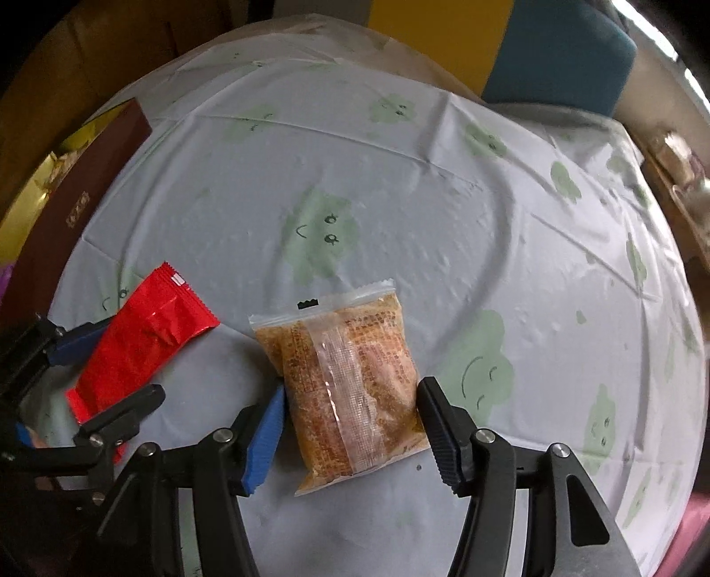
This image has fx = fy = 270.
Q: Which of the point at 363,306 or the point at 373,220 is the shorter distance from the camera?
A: The point at 363,306.
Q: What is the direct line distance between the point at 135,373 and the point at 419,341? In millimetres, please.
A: 153 mm.
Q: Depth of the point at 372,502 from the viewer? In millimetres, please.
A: 107 mm.
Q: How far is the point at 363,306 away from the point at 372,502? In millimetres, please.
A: 96 mm.
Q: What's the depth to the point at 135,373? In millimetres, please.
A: 107 mm.
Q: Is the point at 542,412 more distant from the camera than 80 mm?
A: Yes.
